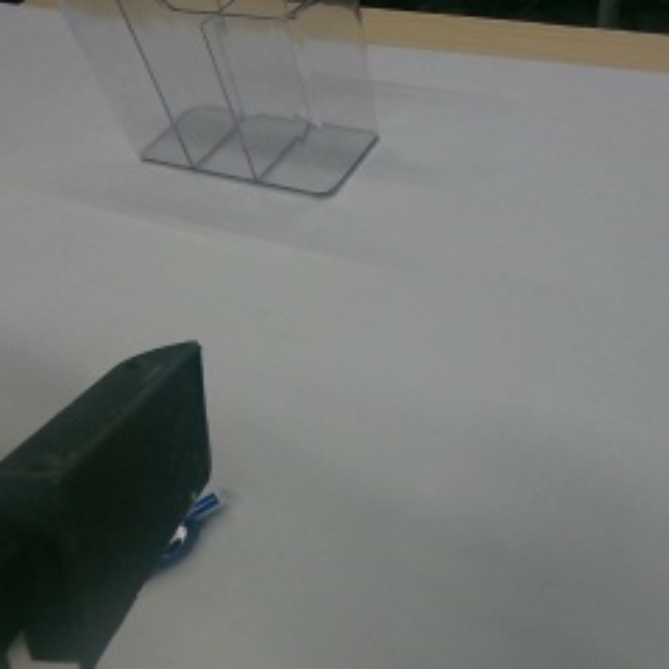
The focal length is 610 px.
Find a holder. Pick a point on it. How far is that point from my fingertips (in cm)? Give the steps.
Where the fingertips would meet: pixel (450, 368), depth ~ 11.2 cm
Holder: pixel (246, 85), depth ~ 25.9 cm
Forward = object depth - fingertip depth = 25.9 - 11.2 = 14.7 cm
Right of the fingertips ~ -7.6 cm
Down from the fingertips ~ -11.3 cm
Total distance = sqrt(forward**2 + right**2 + down**2) = sqrt(14.7**2 + (-7.6)**2 + (-11.3)**2) = 20.0 cm
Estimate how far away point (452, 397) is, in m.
0.215
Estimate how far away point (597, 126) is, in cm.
31.0
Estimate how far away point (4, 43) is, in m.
0.462
